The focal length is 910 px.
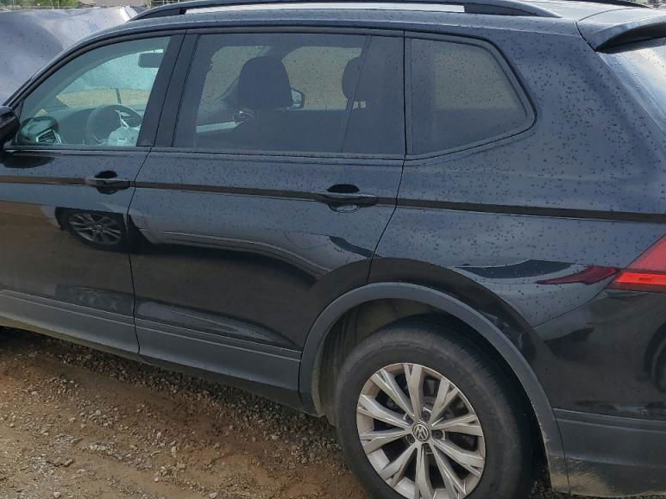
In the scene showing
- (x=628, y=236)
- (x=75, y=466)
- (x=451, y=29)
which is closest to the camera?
(x=628, y=236)

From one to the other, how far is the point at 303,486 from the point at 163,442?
2.40ft

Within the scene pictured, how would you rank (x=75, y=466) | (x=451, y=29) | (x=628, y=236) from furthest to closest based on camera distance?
(x=75, y=466) > (x=451, y=29) > (x=628, y=236)

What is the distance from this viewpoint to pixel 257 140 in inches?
135

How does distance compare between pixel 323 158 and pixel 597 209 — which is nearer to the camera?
pixel 597 209

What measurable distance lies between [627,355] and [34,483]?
2.39m

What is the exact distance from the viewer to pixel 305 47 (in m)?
3.40

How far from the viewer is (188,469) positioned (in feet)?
12.2

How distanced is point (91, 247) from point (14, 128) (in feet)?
2.50

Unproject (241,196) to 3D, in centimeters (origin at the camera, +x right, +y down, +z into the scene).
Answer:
(-34, -19, 339)

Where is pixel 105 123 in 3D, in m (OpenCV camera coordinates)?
(-1.00, -0.56, 4.06)

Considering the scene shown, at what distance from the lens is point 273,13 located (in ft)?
11.7

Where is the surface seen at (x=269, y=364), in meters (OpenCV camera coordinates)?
(-0.24, 0.44, 3.44)

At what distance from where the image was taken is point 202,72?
3.67 m

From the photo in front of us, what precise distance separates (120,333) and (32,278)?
1.96ft

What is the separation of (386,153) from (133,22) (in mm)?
1564

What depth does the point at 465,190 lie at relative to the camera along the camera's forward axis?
9.45ft

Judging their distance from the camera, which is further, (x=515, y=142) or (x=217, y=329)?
(x=217, y=329)

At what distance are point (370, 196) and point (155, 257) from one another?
1.05 meters

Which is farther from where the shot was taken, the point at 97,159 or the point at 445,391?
the point at 97,159

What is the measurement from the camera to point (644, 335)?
2584 millimetres

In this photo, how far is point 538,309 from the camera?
2717 millimetres

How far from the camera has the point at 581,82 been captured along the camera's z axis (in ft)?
9.09
